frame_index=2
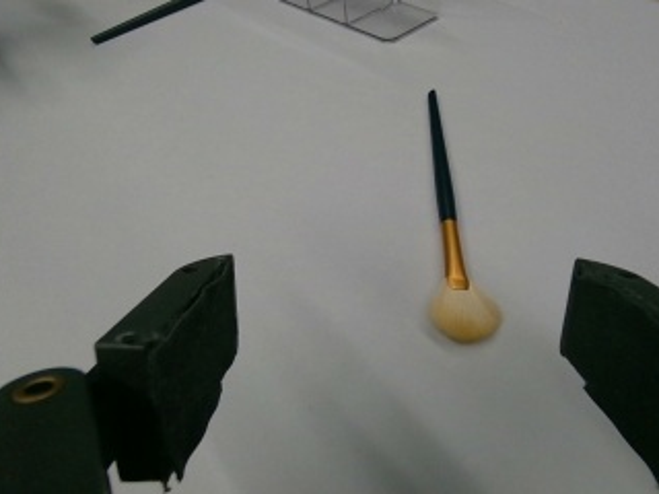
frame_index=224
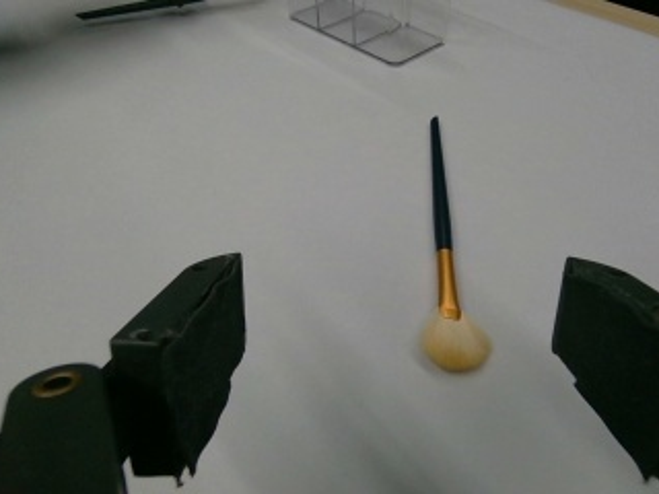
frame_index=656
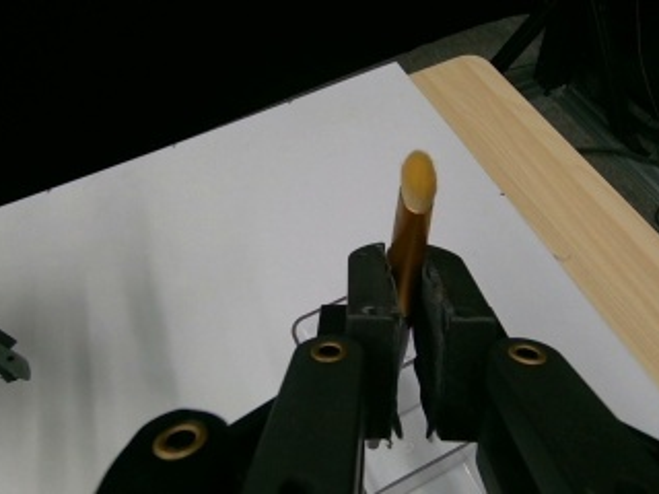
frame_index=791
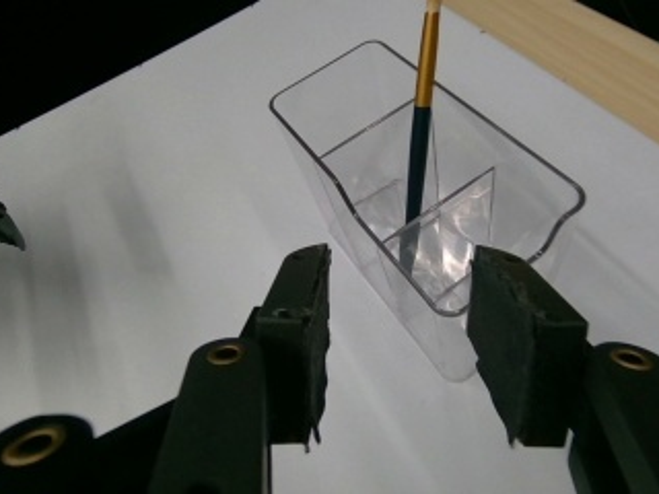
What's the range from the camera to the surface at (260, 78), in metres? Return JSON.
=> {"value_m": 0.386}
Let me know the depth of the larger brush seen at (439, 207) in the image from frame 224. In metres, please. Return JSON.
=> {"value_m": 0.216}
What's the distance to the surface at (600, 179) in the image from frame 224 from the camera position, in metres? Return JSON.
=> {"value_m": 0.226}
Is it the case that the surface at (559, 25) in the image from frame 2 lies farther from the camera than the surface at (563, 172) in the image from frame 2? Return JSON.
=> {"value": true}
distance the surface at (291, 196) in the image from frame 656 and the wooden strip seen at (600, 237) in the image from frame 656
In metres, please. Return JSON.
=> {"value_m": 0.266}
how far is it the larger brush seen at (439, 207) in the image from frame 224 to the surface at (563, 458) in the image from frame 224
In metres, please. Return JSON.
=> {"value_m": 0.118}
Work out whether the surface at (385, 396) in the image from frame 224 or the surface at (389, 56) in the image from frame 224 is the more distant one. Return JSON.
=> {"value": "surface at (389, 56) in the image from frame 224"}
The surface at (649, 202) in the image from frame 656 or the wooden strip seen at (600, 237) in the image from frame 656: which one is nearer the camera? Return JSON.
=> {"value": "wooden strip seen at (600, 237) in the image from frame 656"}
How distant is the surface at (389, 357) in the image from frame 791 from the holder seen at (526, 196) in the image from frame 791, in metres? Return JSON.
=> {"value_m": 0.110}
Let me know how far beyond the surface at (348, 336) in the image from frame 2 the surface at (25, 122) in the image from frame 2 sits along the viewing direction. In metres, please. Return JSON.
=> {"value_m": 0.123}
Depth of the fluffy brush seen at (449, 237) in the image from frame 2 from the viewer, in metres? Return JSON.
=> {"value_m": 0.185}
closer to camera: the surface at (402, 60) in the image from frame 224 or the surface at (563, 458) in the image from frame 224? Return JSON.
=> {"value": "surface at (563, 458) in the image from frame 224"}
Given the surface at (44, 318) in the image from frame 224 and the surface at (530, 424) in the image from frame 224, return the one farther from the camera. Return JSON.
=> {"value": "surface at (44, 318) in the image from frame 224"}
